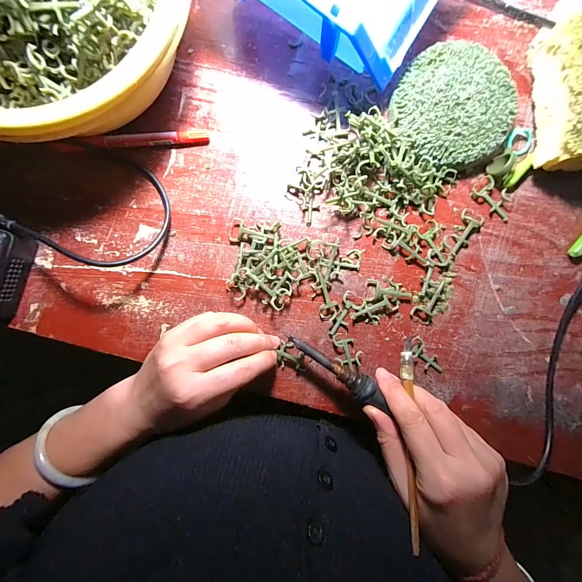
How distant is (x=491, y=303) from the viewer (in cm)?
28.1

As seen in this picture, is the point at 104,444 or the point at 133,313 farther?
the point at 133,313

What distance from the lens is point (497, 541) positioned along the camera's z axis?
22.2 centimetres

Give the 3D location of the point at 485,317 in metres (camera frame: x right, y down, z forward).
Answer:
(0.183, 0.025, 0.282)

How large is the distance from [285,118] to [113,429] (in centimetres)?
31.0

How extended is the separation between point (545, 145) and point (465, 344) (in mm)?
185

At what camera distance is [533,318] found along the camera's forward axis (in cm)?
28.1

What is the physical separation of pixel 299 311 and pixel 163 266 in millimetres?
134

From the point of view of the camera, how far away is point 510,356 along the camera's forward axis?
0.924 feet

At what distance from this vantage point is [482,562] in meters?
0.216

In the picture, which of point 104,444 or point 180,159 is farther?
point 180,159

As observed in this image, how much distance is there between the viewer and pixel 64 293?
0.280m

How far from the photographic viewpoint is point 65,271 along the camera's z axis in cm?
28.2

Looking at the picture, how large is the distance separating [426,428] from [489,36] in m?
0.351

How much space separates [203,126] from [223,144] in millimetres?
24

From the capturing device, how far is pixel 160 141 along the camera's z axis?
10.71 inches

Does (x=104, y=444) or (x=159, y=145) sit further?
(x=159, y=145)

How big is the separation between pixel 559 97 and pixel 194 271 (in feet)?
1.118

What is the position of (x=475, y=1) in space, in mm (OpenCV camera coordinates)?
(169, -265, 274)

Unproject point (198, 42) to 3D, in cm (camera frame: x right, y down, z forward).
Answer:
(-8.5, -23.0, 27.7)

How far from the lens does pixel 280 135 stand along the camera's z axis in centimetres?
28.0
